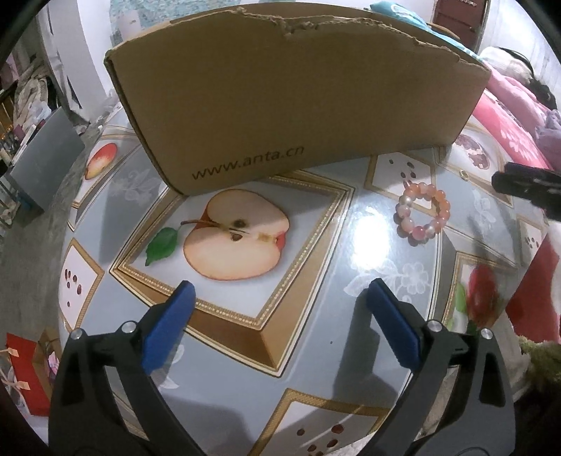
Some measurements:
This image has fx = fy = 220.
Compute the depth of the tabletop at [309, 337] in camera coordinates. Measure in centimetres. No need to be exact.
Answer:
about 10 cm
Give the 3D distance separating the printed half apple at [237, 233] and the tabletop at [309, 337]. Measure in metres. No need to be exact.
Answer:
about 0.08 m
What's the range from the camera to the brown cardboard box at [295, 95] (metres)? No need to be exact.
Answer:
about 0.10 m
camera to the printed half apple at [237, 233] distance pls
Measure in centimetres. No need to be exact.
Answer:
about 13 cm
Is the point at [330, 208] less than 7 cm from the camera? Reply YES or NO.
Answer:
NO
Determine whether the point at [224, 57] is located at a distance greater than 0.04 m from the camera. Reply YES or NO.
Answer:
YES
